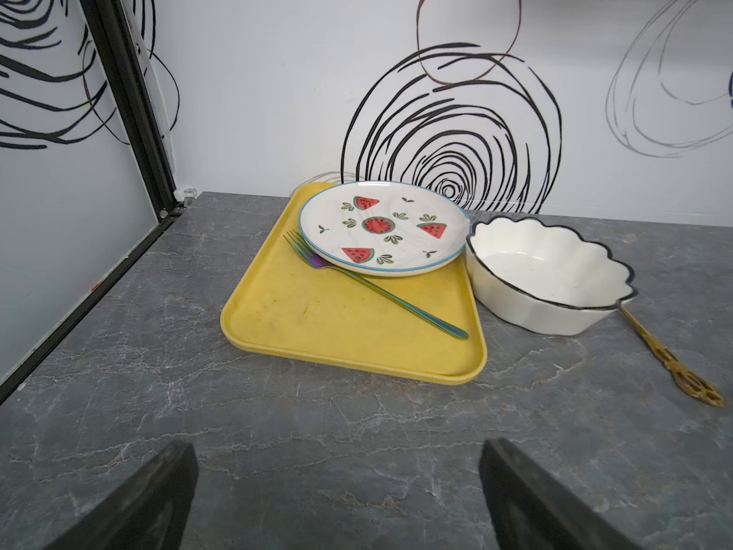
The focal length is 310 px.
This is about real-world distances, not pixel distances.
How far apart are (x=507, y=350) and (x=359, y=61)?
0.364m

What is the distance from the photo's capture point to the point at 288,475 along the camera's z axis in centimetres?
18.2

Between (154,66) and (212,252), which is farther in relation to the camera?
(154,66)

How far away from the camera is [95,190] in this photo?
344 millimetres

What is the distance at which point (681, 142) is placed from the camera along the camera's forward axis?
464 millimetres

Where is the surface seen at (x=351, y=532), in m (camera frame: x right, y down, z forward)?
(-0.009, 0.131, 0.166)

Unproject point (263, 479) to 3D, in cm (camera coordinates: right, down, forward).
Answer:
(-6.2, 11.5, 17.9)

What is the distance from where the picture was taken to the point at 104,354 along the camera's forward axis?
0.228 metres

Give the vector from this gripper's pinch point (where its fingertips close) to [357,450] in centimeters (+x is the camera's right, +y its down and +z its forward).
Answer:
(0.3, 5.5, 10.4)

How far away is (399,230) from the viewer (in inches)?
15.25

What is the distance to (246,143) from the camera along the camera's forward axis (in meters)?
0.443

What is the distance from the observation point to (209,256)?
0.337m

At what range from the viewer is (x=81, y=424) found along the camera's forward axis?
0.616 ft

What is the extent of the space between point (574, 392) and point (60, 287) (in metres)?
0.500

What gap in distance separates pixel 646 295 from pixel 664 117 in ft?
0.827

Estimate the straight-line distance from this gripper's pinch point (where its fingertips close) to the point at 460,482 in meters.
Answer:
0.136

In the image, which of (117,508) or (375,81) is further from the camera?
(375,81)

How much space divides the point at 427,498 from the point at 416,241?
0.806ft

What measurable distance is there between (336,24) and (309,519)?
0.464 meters

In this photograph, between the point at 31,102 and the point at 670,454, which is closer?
the point at 670,454

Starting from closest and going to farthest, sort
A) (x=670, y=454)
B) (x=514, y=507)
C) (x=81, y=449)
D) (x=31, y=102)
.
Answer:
(x=514, y=507) → (x=81, y=449) → (x=670, y=454) → (x=31, y=102)

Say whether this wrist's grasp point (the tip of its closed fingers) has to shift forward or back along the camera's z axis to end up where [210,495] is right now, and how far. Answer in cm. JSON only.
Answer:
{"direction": "forward", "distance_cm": 7.5}

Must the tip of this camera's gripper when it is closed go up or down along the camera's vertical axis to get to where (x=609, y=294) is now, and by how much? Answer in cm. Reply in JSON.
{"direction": "up", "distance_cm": 3.5}

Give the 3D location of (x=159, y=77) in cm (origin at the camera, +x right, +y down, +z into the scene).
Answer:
(-28.5, -25.4, 39.7)

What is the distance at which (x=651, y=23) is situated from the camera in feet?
1.295

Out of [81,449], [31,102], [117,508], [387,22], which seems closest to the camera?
[117,508]

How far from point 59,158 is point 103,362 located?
23.1cm
